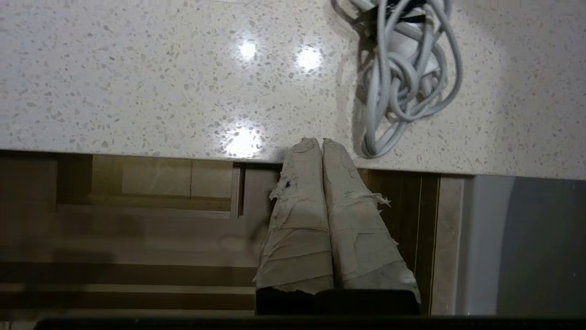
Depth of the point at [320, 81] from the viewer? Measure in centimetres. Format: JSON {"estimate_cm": 25.2}
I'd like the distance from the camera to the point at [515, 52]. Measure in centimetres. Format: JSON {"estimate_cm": 27.2}
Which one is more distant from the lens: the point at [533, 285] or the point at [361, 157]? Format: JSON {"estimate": "point at [533, 285]"}
